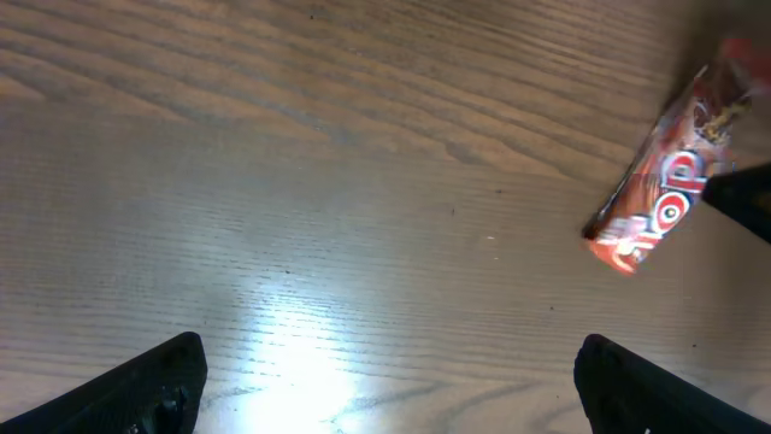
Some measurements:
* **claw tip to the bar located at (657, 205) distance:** 30.3 cm.
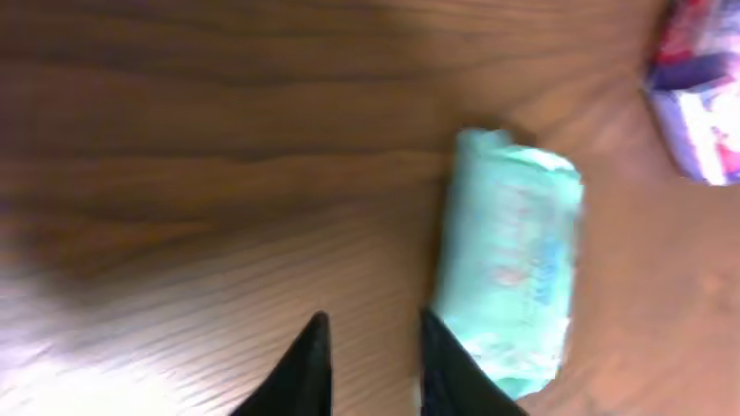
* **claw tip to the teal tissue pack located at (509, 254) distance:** 10.4 cm.
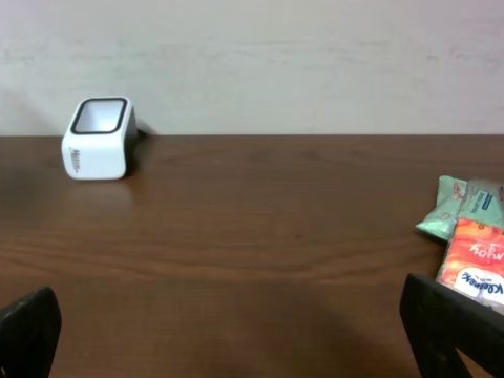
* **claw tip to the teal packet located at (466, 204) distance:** 35.3 cm.
